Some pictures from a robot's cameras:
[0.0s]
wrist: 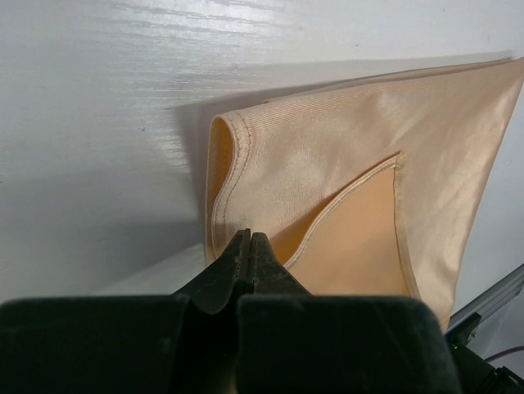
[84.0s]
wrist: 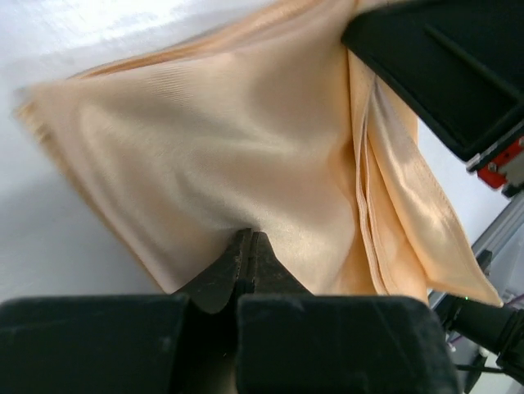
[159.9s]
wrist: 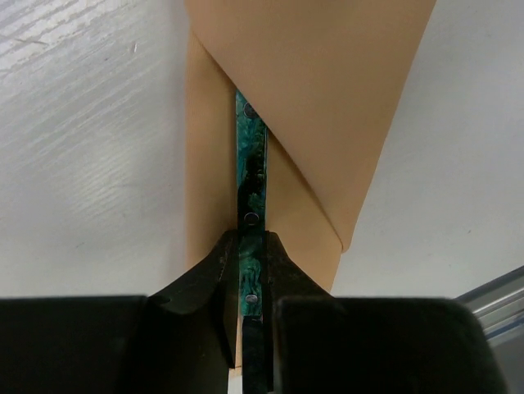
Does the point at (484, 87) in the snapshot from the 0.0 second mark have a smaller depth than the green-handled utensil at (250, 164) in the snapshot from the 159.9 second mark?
No
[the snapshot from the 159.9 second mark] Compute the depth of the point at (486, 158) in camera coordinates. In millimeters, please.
180 millimeters
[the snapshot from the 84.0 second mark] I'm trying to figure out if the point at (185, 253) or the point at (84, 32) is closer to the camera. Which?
The point at (84, 32)
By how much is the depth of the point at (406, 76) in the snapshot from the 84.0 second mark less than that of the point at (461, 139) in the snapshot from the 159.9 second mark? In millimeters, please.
42 millimeters
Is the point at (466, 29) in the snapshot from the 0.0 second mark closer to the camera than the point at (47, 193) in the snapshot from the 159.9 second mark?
No
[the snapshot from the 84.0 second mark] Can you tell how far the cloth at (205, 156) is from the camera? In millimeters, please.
124 millimeters
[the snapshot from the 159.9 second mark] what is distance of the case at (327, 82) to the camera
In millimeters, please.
130 millimeters
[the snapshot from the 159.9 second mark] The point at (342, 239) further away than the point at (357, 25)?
Yes
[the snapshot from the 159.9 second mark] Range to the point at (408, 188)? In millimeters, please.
180 millimeters
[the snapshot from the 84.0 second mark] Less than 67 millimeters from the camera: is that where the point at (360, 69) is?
No
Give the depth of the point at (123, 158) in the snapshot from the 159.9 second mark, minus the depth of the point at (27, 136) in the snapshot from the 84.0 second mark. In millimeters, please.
44 millimeters
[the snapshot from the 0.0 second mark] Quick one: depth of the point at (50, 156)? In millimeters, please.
99 millimeters
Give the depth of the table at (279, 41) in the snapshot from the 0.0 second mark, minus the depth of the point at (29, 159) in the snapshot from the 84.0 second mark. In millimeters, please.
35 millimeters
